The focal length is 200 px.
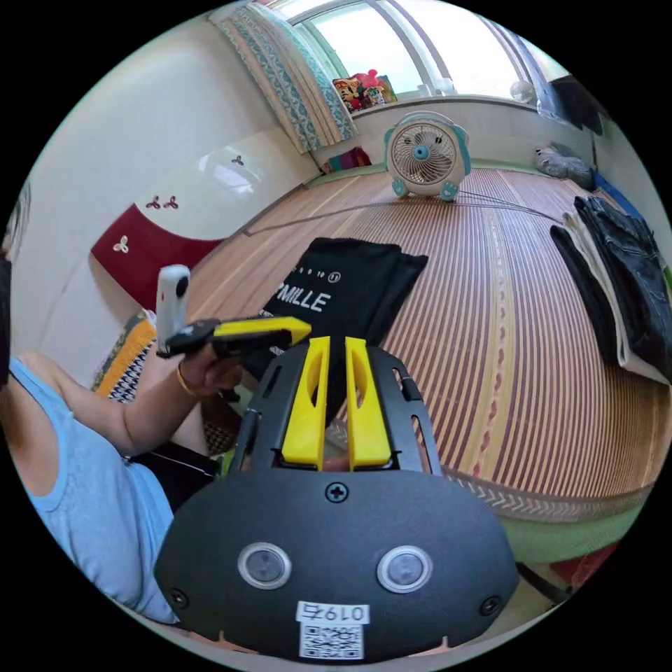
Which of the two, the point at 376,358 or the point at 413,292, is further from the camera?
the point at 413,292

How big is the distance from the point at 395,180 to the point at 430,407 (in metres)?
0.834

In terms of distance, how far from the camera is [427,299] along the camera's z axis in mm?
344

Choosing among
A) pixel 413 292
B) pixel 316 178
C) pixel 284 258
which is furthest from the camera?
pixel 316 178

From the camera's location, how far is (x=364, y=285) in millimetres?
395

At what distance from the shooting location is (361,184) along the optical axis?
3.305 ft

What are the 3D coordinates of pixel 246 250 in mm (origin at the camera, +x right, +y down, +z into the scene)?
(-525, -523, 996)

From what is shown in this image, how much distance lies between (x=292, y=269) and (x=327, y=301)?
0.635ft

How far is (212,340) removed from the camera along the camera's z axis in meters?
0.182

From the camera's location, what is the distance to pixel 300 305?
45.2 centimetres

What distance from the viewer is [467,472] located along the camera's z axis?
0.564ft

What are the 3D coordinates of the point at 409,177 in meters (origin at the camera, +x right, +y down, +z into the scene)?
(0.289, -0.640, 0.581)

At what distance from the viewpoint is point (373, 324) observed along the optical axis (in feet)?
1.092

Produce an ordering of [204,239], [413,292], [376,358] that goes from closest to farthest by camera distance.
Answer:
[376,358], [413,292], [204,239]

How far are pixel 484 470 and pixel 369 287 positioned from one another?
1.179 feet

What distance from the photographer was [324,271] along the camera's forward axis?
482mm

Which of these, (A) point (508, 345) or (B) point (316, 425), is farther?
(A) point (508, 345)

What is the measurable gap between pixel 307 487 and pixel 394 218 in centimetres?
72.1

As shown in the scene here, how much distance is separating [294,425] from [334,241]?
0.544 metres

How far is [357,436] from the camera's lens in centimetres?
6.5

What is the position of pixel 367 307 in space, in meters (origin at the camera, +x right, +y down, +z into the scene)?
(0.057, -0.060, 0.351)

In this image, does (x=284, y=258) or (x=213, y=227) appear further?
(x=213, y=227)

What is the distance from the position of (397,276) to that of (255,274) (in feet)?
1.830
